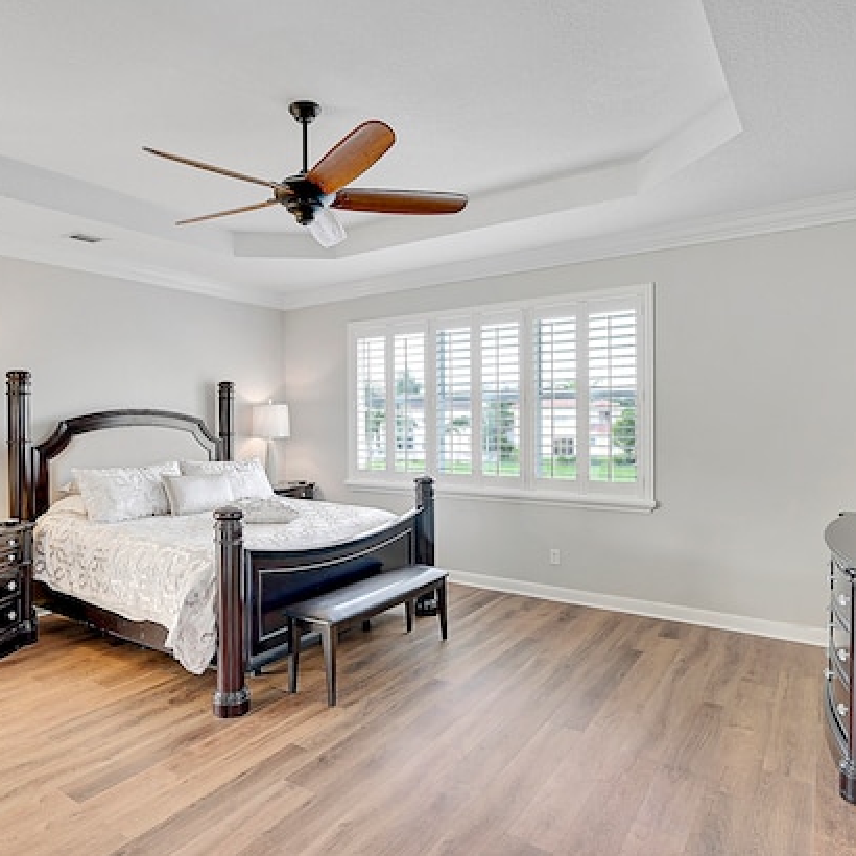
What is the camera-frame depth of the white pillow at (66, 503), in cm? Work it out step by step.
Opposite edges: (42, 515), (84, 516)
Physical size across the line of sight ≈ 28.7 cm
Apparent size = sqrt((84 - 42)^2 + (516 - 515)^2) = 42 px
Focal length ≈ 650 px
Depth = focal length * physical size / apparent size = 650 * 28.7 / 42 = 444.2 cm
